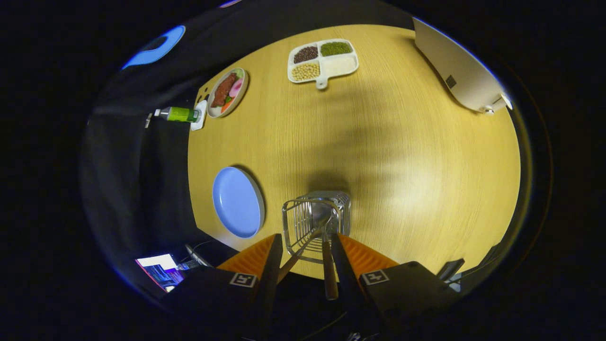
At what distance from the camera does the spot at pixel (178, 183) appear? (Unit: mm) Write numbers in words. Eight hundred seven millimetres.
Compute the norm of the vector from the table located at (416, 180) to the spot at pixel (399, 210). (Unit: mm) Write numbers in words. Sixty-three millimetres.
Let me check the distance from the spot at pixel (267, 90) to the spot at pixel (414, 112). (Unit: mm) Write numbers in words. Three hundred twenty-four millimetres.
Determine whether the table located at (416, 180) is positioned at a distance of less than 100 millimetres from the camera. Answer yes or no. No.
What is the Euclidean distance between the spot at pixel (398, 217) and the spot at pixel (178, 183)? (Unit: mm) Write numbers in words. One thousand two hundred millimetres.
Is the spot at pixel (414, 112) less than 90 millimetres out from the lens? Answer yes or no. No.
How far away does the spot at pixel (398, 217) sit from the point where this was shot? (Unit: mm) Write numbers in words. Two hundred twelve millimetres.
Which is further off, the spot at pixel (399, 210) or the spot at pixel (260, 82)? The spot at pixel (260, 82).
